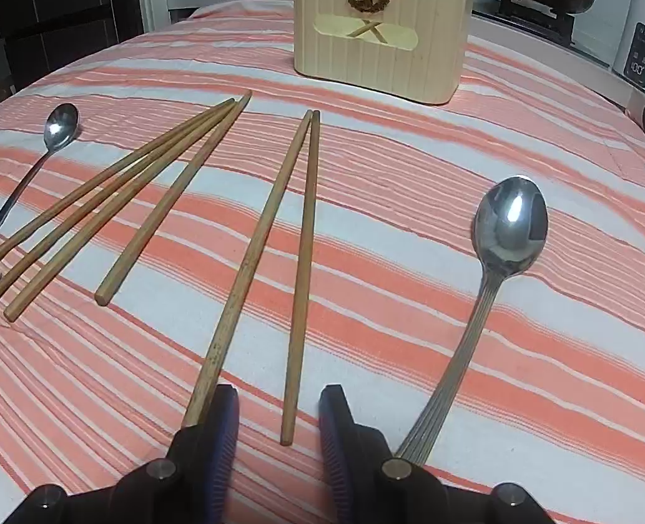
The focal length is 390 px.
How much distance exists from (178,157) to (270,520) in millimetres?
212

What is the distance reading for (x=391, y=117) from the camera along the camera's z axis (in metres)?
0.288

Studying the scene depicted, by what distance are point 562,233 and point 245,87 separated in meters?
0.285

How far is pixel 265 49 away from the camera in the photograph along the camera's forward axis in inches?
16.53

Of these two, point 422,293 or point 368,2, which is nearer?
point 422,293

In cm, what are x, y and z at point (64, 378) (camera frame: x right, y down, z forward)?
(-9.7, 4.3, 11.6)

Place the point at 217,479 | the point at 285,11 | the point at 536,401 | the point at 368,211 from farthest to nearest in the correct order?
1. the point at 285,11
2. the point at 368,211
3. the point at 536,401
4. the point at 217,479

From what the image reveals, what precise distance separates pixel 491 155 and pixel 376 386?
207 millimetres

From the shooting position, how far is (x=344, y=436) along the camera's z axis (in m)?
0.088

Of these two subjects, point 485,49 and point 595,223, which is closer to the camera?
point 595,223

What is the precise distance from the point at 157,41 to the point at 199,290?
21.34 inches

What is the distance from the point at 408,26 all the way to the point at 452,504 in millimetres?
333

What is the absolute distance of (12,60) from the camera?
1.043 meters

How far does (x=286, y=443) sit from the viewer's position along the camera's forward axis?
0.111 metres

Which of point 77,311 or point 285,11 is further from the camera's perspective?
point 285,11

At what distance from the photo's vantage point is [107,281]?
0.148 meters

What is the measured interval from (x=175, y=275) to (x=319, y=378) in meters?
0.077

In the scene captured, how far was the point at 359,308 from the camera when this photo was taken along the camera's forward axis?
0.502ft

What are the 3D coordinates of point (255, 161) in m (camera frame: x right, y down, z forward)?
(-0.039, -0.062, 0.226)

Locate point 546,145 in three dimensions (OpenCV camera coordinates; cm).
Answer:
(20.0, -10.6, 28.8)

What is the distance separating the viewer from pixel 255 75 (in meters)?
0.348

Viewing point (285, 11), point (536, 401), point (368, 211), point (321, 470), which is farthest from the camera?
point (285, 11)

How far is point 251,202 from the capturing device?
0.643 ft
